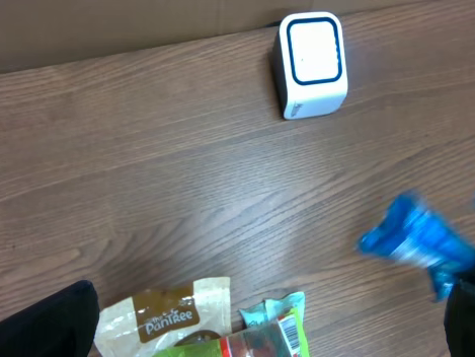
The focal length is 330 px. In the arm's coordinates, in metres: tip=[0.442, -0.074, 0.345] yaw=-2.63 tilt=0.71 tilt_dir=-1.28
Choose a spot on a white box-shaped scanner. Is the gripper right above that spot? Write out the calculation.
White box-shaped scanner: at (309, 64)
Going straight down, the gripper lands at: (215, 270)
Offset right in the picture ~ 0.108 m
Offset up in the picture ~ 0.268 m
Picture right, in the arm's axes = (cos(yaw), sin(yaw)) = (cos(-2.63), sin(-2.63)) = (-0.872, -0.490)
Picture up, in the arm's axes = (-sin(yaw), cos(yaw)) = (0.490, -0.872)
Move = offset right * picture right + offset up * picture up = 0.108 * (-0.872, -0.490) + 0.268 * (0.490, -0.872) = (0.037, -0.287) m
New position = tip + move = (0.442, -0.074) + (0.037, -0.287) = (0.479, -0.361) m
Length of the move = sqrt(0.037**2 + (-0.287)**2) = 0.289 m
Lined up (within 0.02 m)? 0.289 >= 0.02, so no
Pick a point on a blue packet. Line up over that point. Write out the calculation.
Blue packet: at (412, 238)
Going straight down, the gripper lands at: (215, 270)
Offset right in the picture ~ 0.163 m
Offset up in the picture ~ 0.031 m
Picture right, in the arm's axes = (cos(yaw), sin(yaw)) = (cos(-2.63), sin(-2.63)) = (-0.872, -0.490)
Picture up, in the arm's axes = (-sin(yaw), cos(yaw)) = (0.490, -0.872)
Move = offset right * picture right + offset up * picture up = 0.163 * (-0.872, -0.490) + 0.031 * (0.490, -0.872) = (-0.127, -0.107) m
New position = tip + move = (0.442, -0.074) + (-0.127, -0.107) = (0.315, -0.181) m
Length of the move = sqrt((-0.127)**2 + (-0.107)**2) = 0.166 m
Lined up before the move (within 0.02 m)? 0.166 >= 0.02, so no
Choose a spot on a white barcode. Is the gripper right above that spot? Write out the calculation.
White barcode: at (289, 323)
Going straight down, the gripper lands at: (215, 270)
Offset right in the picture ~ 0.085 m
Offset up in the picture ~ -0.058 m
Picture right, in the arm's axes = (cos(yaw), sin(yaw)) = (cos(-2.63), sin(-2.63)) = (-0.872, -0.490)
Picture up, in the arm's axes = (-sin(yaw), cos(yaw)) = (0.490, -0.872)
Move = offset right * picture right + offset up * picture up = 0.085 * (-0.872, -0.490) + (-0.058) * (0.490, -0.872) = (-0.103, 0.009) m
New position = tip + move = (0.442, -0.074) + (-0.103, 0.009) = (0.339, -0.065) m
Length of the move = sqrt((-0.103)**2 + 0.009**2) = 0.103 m
Lined up (within 0.02 m)? 0.103 >= 0.02, so no
